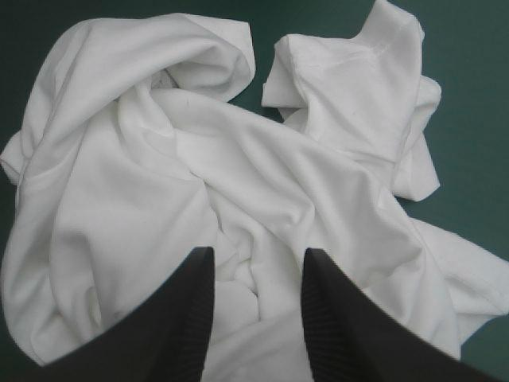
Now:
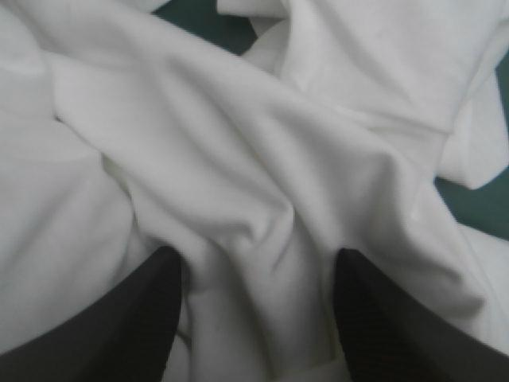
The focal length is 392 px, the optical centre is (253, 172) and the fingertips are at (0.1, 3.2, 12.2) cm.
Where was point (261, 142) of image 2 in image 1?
[296, 168]
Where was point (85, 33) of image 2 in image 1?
[196, 116]
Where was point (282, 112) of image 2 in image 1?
[308, 151]
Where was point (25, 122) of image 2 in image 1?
[167, 161]
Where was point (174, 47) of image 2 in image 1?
[250, 119]
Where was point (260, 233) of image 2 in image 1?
[296, 220]
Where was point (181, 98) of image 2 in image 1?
[252, 146]
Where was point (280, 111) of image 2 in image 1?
[307, 150]
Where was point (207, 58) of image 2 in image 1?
[267, 125]
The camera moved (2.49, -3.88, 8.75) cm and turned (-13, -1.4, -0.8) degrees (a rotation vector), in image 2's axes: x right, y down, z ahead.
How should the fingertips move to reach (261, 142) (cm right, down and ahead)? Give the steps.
Match in image 1: (296, 168)
Lens distortion: small
Corrected for the turn = (296, 168) rotated by (13, 1.4, 0.8) degrees = (308, 78)
Shift in y = 78 - 142 = -64 px
Pixels from centre = 78 - 172 = -94 px
Depth = (focal length * move down - pixels from centre * move ahead) / shift = (392 * (-3.88) - (-94) * 8.75) / (-64) = (-1520.96 - (-822.5)) / (-64) = -698.46 / (-64) = 10.9 cm
Right of the camera = (x - centre x) * depth / focal length = (261 - 253) * 10.9 / 392 = 0.2 cm
Down from the camera = (y - centre y) * depth / focal length = (142 - 172) * 10.9 / 392 = -0.8 cm
From the fingertips = (right, down, depth) - fingertips = (0.2, -0.8, 10.9) - (0.1, 3.2, 12.2) = (0.1, -4.0, -1.3) cm
Between the fingers? no
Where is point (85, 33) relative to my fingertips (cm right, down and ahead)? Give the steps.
Match in image 1: (196, 116)
Lens distortion: small
Corrected for the turn = (196, 116) rotated by (13, 1.4, 0.8) degrees = (204, 20)
Shift in x = 204 - 85 = 119 px
Pixels from centre = 204 - 253 = -49 px
Depth = (focal length * move right - pixels from centre * move ahead) / shift = (392 * 2.49 - (-49) * 8.75) / 119 = (976.08 - (-428.75)) / 119 = 1404.83 / 119 = 11.8 cm
Right of the camera = (x - centre x) * depth / focal length = (85 - 253) * 11.8 / 392 = -5.1 cm
Down from the camera = (y - centre y) * depth / focal length = (33 - 172) * 11.8 / 392 = -4.2 cm
From the fingertips = (right, down, depth) - fingertips = (-5.1, -4.2, 11.8) - (0.1, 3.2, 12.2) = (-5.2, -7.4, -0.4) cm
Between the fingers? no
